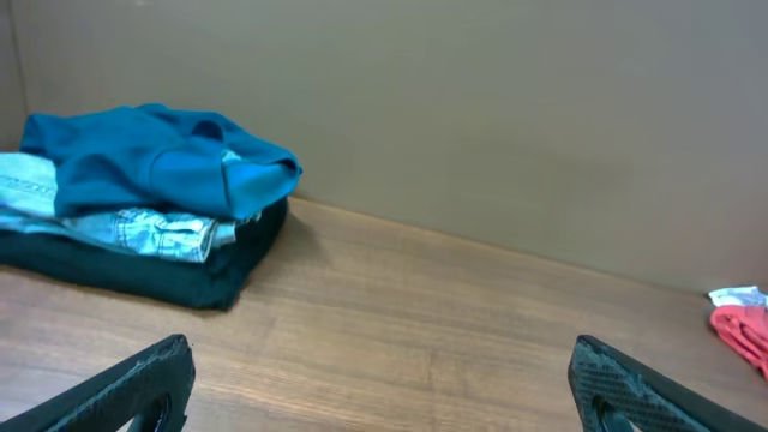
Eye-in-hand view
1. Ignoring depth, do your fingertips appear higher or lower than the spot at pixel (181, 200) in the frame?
In the frame, the fingertips appear lower than the spot at pixel (181, 200).
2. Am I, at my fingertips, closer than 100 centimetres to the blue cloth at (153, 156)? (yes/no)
Yes.
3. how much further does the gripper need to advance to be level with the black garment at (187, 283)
That'd be 23.6 centimetres.
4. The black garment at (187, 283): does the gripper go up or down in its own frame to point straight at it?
Shift down.
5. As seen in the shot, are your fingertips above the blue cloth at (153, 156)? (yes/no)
No.
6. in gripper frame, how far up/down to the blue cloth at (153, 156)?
The gripper should go 4.8 centimetres down.
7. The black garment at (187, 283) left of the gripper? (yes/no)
Yes.
